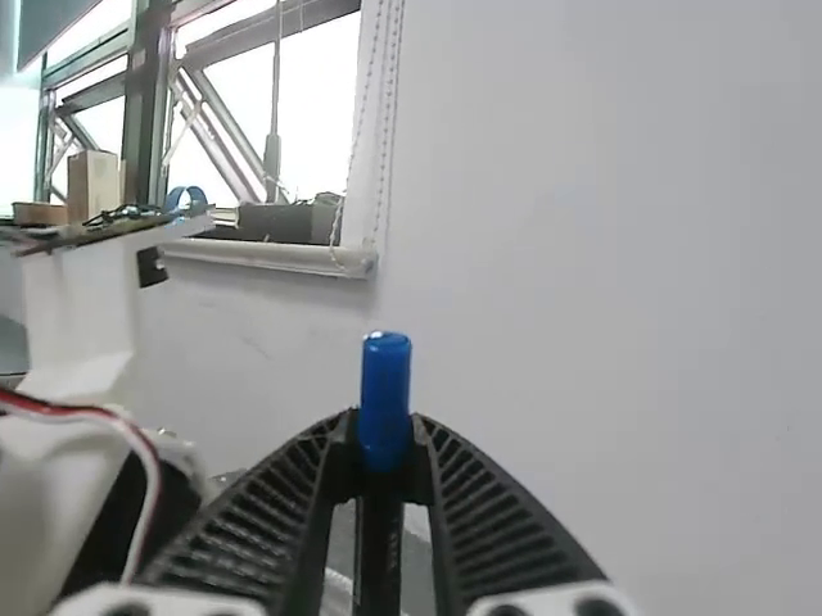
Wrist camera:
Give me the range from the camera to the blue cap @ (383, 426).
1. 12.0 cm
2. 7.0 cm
1
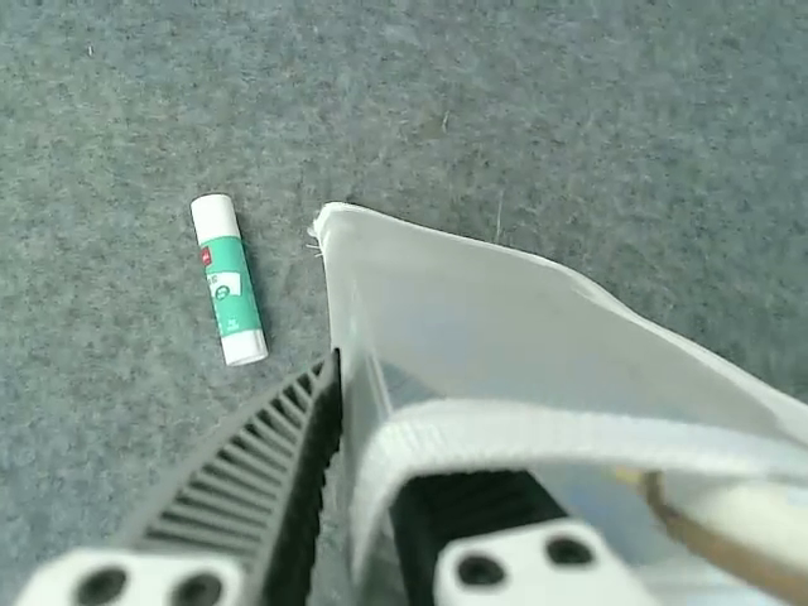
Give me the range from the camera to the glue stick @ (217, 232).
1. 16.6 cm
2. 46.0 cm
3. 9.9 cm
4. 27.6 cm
4
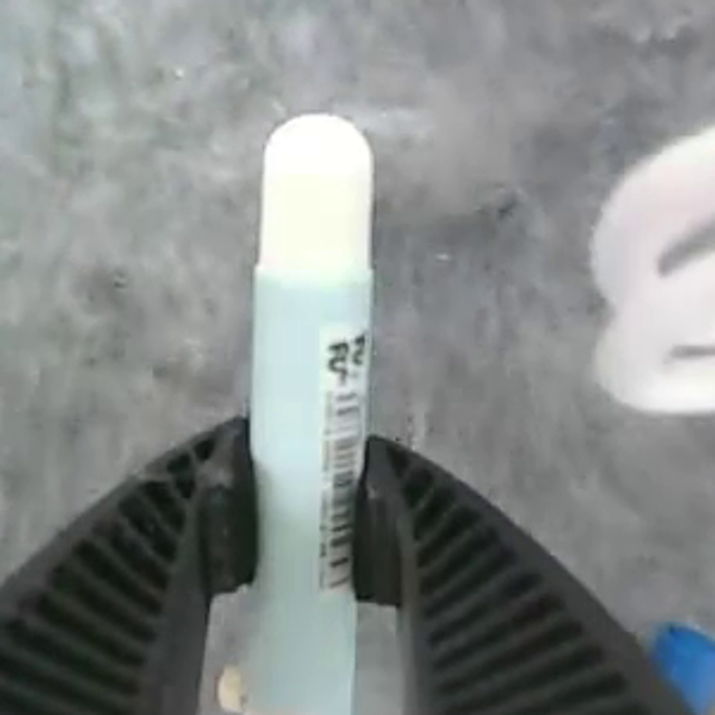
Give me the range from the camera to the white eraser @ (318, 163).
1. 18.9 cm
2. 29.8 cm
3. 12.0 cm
3
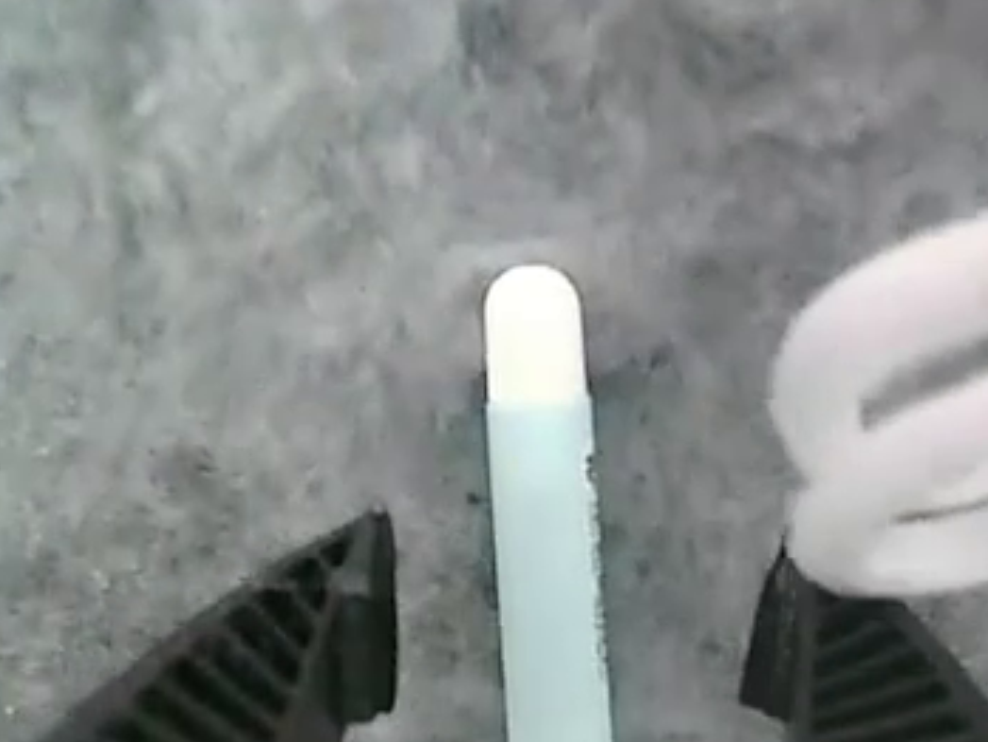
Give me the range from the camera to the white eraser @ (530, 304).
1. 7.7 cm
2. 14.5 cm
2
